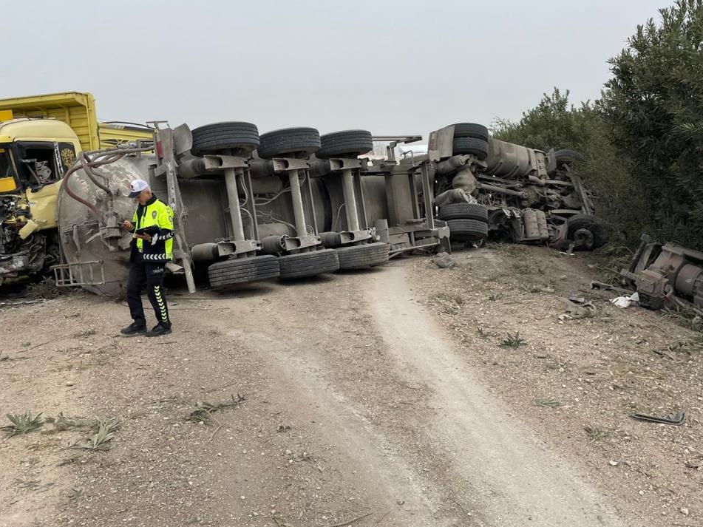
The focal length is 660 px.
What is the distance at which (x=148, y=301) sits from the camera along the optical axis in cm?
838

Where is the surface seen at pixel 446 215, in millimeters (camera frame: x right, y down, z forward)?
(1690, -856, 11686)

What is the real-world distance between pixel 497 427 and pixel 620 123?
19.8ft

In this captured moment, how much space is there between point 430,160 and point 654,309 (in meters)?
4.82

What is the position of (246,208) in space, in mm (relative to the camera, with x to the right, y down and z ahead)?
(-1412, -746, 8779)

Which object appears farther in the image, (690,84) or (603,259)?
(603,259)

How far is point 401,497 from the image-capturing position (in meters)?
3.49

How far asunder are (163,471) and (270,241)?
5280mm

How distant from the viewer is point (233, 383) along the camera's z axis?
4.96 m

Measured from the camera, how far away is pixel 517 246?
12.1 metres

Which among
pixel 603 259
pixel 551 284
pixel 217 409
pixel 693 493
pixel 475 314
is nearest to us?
pixel 693 493

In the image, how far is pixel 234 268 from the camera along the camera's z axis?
7819mm

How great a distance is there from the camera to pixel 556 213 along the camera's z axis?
14009mm

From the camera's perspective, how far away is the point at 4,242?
924cm

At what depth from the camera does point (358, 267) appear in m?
9.83

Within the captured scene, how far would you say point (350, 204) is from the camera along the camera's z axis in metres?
9.87

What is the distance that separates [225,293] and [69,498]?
198 inches

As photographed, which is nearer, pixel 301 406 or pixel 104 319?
pixel 301 406

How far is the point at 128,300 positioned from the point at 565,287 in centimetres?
542

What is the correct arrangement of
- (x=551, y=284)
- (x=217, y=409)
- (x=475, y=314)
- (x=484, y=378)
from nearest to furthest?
(x=217, y=409)
(x=484, y=378)
(x=475, y=314)
(x=551, y=284)

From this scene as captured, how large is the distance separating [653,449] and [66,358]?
4670mm

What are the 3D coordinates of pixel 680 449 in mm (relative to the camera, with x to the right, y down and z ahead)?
(2018, 1137, 4119)

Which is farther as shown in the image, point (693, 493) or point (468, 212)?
point (468, 212)
